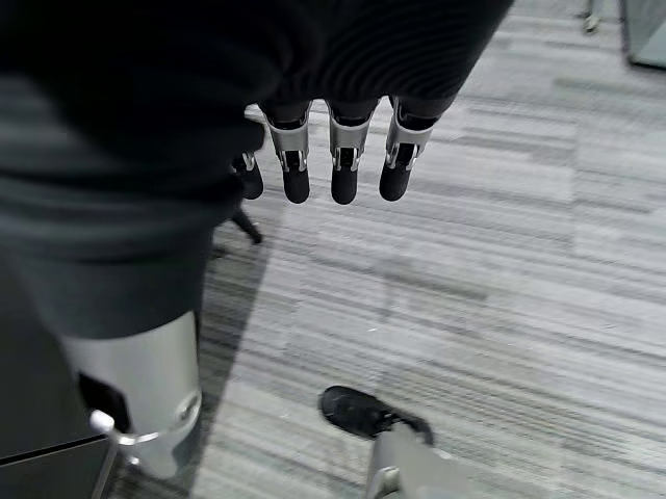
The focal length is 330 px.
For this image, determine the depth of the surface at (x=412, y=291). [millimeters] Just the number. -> 598
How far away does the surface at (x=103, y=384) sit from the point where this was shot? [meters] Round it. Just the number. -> 0.06
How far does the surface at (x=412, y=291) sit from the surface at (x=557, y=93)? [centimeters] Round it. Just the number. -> 53
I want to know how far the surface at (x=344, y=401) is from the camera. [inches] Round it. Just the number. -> 21
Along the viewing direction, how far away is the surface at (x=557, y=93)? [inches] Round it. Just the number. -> 27
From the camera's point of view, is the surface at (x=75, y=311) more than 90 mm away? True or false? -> False
